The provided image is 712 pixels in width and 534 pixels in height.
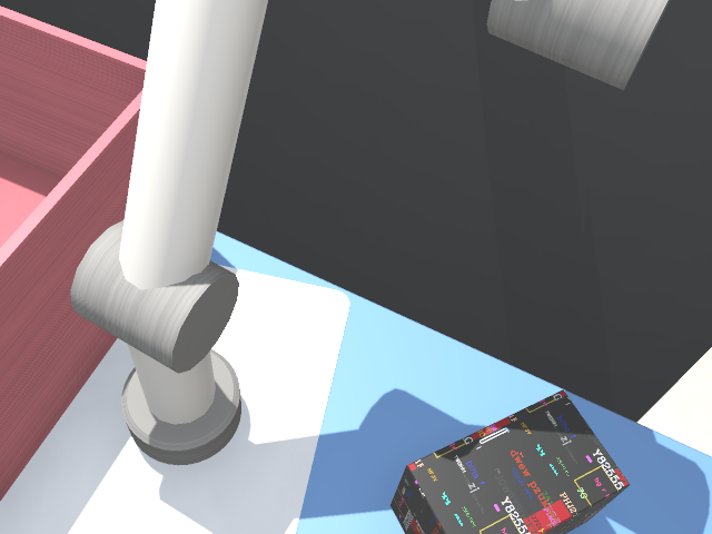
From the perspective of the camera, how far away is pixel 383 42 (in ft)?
2.503

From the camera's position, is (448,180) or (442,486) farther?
(448,180)

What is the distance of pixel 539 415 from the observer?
0.475m

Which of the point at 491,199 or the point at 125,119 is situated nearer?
the point at 125,119

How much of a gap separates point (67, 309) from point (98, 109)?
0.501 ft

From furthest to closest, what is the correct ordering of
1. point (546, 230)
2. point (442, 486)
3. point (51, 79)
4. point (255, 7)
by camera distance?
point (546, 230) > point (51, 79) > point (442, 486) > point (255, 7)

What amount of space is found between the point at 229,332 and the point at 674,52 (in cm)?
43.1

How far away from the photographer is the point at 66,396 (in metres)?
0.524

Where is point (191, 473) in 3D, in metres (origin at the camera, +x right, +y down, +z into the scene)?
(-0.111, 0.140, 0.514)

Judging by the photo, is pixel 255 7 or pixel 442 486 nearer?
pixel 255 7

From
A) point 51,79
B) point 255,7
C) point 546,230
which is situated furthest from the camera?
point 546,230

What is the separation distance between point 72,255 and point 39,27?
16.1 cm

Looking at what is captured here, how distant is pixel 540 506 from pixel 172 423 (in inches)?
9.26

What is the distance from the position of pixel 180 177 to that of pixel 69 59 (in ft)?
0.738

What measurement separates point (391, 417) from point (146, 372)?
0.624 feet

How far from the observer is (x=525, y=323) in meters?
1.005

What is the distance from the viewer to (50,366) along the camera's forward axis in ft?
1.598

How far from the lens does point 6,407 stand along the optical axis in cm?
45.5

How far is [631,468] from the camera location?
0.544 m

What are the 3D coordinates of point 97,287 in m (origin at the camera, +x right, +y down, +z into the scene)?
(-0.131, 0.010, 0.385)

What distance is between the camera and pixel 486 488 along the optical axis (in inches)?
17.54

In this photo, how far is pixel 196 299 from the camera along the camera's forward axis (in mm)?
376

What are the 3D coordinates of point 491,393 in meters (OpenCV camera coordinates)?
(0.101, 0.094, 0.568)
